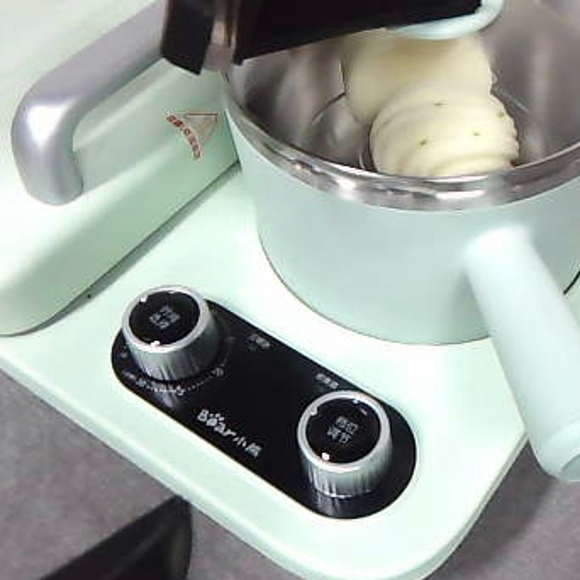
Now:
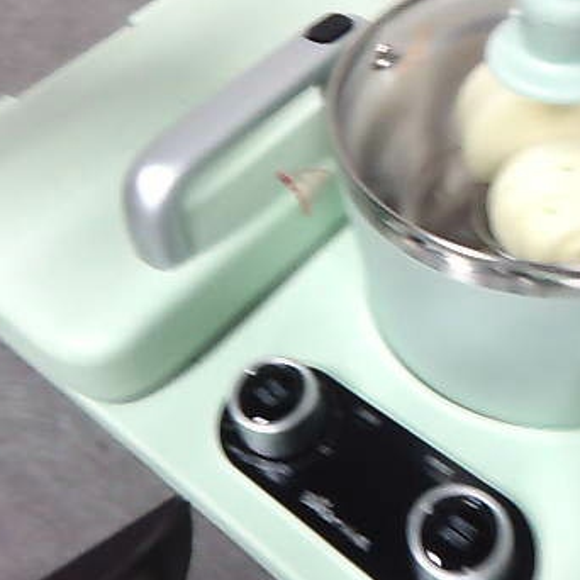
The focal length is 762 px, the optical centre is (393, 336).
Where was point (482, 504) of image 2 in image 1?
[364, 405]
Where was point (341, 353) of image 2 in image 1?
[232, 284]
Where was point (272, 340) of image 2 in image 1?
[165, 271]
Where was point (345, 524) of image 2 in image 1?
[237, 435]
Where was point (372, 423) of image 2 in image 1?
[262, 346]
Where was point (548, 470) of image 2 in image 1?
[426, 380]
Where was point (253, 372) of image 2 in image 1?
[146, 299]
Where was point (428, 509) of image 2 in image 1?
[314, 412]
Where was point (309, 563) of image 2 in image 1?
[205, 471]
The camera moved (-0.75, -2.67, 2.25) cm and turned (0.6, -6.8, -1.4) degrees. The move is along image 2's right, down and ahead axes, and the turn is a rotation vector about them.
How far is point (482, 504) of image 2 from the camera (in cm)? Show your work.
Same point in image 1: (364, 405)
Lens distortion: small
Corrected for the turn = (364, 405) rotated by (-0.6, 6.8, 1.4) degrees = (453, 414)
Disparity in y = 414 − 504 = -90 px
Pixels from centre = 414 − 336 = 78 px
Depth = (focal length × move down − pixels from centre × move ahead) ÷ disparity = (762 × (-2.67) − 78 × 2.25) ÷ (-90) = (-2034.54 − 175.5) ÷ (-90) = -2210.04 ÷ (-90) = 24.6 cm
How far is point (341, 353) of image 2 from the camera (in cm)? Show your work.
Same point in image 1: (232, 284)
Lens distortion: small
Corrected for the turn = (232, 284) rotated by (-0.6, 6.8, 1.4) degrees = (326, 290)
Disparity in y = 290 − 353 = -63 px
Pixels from centre = 290 − 336 = -46 px
Depth = (focal length × move down − pixels from centre × move ahead) ÷ disparity = (762 × (-2.67) − (-46) × 2.25) ÷ (-63) = (-2034.54 − (-103.5)) ÷ (-63) = -1931.04 ÷ (-63) = 30.7 cm
